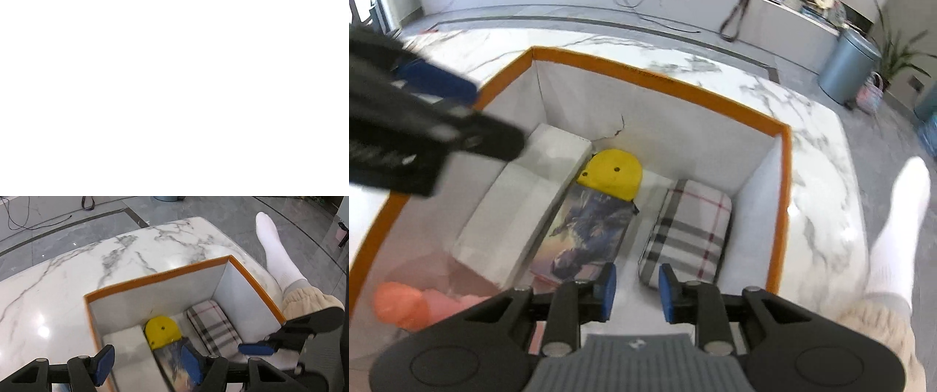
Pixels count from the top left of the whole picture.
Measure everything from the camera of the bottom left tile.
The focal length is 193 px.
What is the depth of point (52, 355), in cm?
28.4
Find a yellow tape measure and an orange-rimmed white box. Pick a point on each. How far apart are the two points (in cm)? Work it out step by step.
Yellow tape measure: at (162, 332), depth: about 29.2 cm
Orange-rimmed white box: at (159, 279), depth: about 24.2 cm
Gap in the image plane: about 7.5 cm
Depth gap = 29.2 - 24.2 = 5.0 cm
Total distance = sqrt(gap in the image plane^2 + depth gap^2) = sqrt(7.5^2 + 5.0^2) = 9.0 cm
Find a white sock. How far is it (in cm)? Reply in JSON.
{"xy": [276, 252], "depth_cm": 39.9}
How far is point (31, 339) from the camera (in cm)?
29.8
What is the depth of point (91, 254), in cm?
43.1
